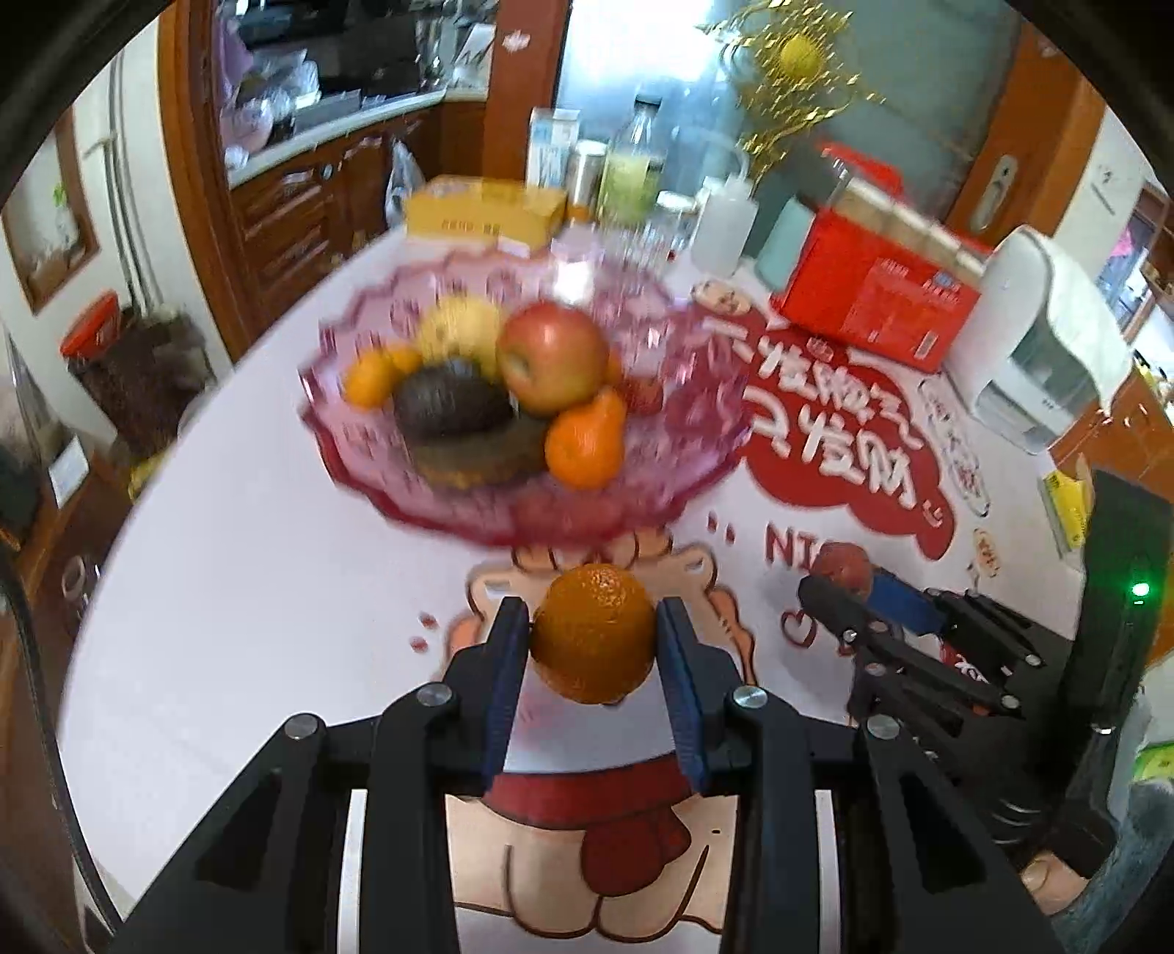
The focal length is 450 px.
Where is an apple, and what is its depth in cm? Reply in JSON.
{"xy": [552, 352], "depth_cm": 23.5}
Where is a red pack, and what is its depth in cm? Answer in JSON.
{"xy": [858, 289], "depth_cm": 39.7}
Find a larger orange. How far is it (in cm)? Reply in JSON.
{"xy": [593, 637], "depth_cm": 11.2}
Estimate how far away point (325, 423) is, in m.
0.209
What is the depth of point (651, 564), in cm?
26.8
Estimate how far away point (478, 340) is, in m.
0.261
